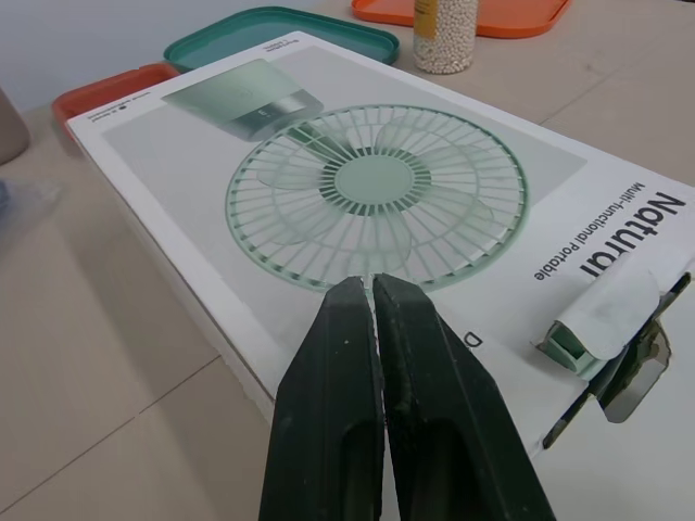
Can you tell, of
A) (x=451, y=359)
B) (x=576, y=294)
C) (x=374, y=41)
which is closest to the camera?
(x=451, y=359)

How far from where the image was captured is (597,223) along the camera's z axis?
0.138 m

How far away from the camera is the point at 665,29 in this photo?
0.451 m

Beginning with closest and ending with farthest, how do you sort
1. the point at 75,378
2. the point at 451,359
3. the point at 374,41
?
the point at 451,359
the point at 75,378
the point at 374,41

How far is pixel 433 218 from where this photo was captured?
146mm

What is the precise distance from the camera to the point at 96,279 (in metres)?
0.270

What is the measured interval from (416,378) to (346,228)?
8.7 centimetres

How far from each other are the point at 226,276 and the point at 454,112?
0.414 feet

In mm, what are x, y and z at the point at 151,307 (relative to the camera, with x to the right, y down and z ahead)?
(-115, 27, 248)

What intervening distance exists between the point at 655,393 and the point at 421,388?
0.079 meters

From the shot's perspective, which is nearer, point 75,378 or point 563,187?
point 563,187

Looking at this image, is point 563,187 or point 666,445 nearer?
point 666,445

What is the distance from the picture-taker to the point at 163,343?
0.229 metres

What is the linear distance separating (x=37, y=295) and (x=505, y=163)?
28.1cm

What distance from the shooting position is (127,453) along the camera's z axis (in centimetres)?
19.1

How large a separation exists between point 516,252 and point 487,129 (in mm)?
71

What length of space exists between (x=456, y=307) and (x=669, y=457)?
5.8cm

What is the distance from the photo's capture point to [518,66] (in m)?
0.420

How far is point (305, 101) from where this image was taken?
210 millimetres

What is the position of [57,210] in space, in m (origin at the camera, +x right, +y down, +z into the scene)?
(-0.224, -0.039, 0.325)

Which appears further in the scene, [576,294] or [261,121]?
[261,121]

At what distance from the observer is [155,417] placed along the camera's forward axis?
7.93 inches

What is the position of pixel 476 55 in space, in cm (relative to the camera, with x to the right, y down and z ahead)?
(13.3, -21.5, 44.4)
